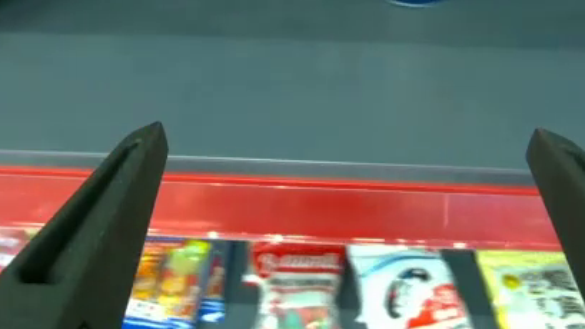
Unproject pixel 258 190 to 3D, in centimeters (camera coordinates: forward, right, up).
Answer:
(26.0, -1.8, -1.5)

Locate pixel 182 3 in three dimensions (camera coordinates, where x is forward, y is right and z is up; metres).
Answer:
(0.369, -0.086, 0.126)

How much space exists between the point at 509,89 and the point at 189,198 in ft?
0.684

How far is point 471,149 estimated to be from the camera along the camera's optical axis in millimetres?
258

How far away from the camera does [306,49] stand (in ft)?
1.064

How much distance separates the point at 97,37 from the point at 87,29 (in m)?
0.015

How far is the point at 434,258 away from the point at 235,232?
357 mm

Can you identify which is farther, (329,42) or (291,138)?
(329,42)

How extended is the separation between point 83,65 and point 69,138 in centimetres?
7.0

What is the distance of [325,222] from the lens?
263mm

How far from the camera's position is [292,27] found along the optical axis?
34.2cm

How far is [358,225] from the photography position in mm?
261

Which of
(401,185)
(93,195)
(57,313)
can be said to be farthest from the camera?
(401,185)

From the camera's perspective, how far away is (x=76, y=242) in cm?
8.8

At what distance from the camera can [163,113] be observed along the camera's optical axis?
288 mm

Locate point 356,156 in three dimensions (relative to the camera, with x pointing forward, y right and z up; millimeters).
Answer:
(259, 36, 4)

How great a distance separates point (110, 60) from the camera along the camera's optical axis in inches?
12.83

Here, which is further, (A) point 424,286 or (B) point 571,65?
(A) point 424,286

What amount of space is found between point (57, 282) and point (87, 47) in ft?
0.970

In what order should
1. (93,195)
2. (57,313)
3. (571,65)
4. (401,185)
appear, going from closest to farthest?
(57,313)
(93,195)
(401,185)
(571,65)

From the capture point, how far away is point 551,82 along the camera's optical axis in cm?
29.2

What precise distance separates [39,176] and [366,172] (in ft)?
0.607

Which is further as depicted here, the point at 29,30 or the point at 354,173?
the point at 29,30
